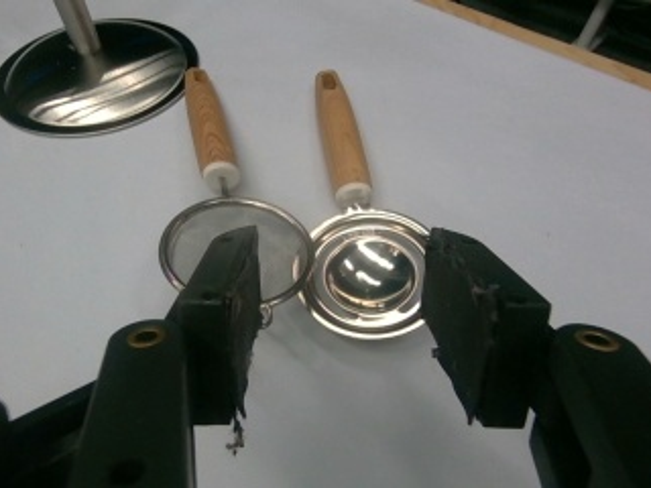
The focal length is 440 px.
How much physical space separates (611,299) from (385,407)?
0.418 ft

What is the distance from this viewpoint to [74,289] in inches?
8.33

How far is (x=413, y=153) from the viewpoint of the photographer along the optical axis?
0.28 meters

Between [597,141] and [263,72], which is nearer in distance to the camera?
[597,141]

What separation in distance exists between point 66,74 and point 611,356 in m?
0.36

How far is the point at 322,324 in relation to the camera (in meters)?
0.20

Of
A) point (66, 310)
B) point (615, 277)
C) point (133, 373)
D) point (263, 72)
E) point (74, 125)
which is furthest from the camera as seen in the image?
point (263, 72)

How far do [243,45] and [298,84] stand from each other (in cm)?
6.8

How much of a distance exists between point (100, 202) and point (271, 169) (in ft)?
0.33

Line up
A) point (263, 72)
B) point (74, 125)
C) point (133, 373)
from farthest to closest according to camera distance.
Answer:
point (263, 72) → point (74, 125) → point (133, 373)

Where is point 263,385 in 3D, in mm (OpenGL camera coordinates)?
(-27, -61, -190)

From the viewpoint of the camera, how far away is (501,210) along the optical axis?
0.26 m

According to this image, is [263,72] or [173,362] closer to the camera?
[173,362]

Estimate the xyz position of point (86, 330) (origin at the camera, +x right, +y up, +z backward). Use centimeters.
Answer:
(-11.2, -4.1, -20.0)

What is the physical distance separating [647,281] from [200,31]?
1.148ft

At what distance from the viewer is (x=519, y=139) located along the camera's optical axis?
29.1 cm

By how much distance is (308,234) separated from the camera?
21.1cm

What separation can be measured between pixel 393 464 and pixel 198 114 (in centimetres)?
21.0

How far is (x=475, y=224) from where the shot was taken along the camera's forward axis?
0.815ft

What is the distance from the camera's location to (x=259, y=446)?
0.576 ft

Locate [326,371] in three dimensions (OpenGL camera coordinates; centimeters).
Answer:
(0.0, -5.6, -19.5)

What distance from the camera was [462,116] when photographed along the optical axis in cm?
30.1

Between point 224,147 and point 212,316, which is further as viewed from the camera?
point 224,147
